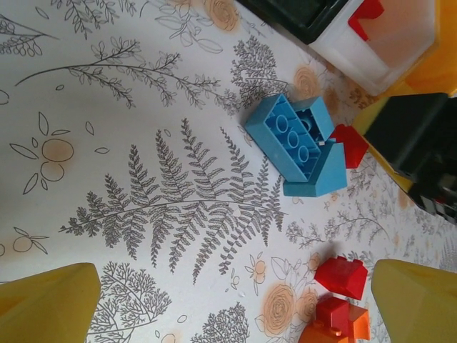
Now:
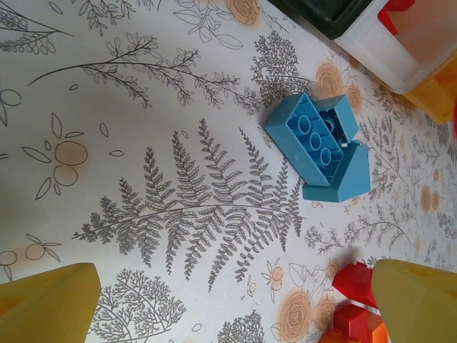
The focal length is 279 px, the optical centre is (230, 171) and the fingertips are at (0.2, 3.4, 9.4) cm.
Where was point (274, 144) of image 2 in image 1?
[254, 143]
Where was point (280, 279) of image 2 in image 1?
[263, 273]
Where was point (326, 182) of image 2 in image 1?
[305, 178]
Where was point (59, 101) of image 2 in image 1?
[46, 100]
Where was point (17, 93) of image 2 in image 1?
[5, 92]
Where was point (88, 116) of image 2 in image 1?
[73, 115]
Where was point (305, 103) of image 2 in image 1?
[283, 103]
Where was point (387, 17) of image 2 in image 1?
[358, 24]
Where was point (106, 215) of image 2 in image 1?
[92, 209]
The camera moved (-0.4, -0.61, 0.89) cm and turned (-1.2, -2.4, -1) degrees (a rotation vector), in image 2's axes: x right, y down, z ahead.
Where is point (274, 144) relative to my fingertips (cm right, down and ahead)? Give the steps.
Same point in image 1: (254, 143)
Lens distortion: small
Without the rotation = (254, 143) rotated by (1.2, 2.4, 1) degrees = (266, 137)
Disparity in x = 266 - 274 = -8 px, too small to triangulate
Depth by eye ~ 20.1 cm
Right of the camera = (x - centre x) * depth / focal length = (274 - 230) * 20.1 / 279 = 3.2 cm
Down from the camera = (y - centre y) * depth / focal length = (144 - 171) * 20.1 / 279 = -1.9 cm
From the fingertips = (right, down, depth) - fingertips = (3.2, -1.9, 20.1) - (0.2, 3.4, 9.4) = (3.0, -5.3, 10.7) cm
Would the fingertips close on that exact spot? no
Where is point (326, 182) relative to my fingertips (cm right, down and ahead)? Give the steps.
Same point in image 1: (305, 178)
Lens distortion: small
Without the rotation = (305, 178) rotated by (1.2, 2.4, 1) degrees = (318, 174)
Disparity in x = 318 - 326 = -8 px, too small to triangulate
Depth by eye ~ 20.2 cm
Right of the camera = (x - centre x) * depth / focal length = (326 - 230) * 20.2 / 279 = 7.0 cm
Down from the camera = (y - centre y) * depth / focal length = (182 - 171) * 20.2 / 279 = 0.8 cm
From the fingertips = (right, down, depth) - fingertips = (7.0, 0.8, 20.2) - (0.2, 3.4, 9.4) = (6.8, -2.6, 10.8) cm
Would the fingertips close on that exact spot? no
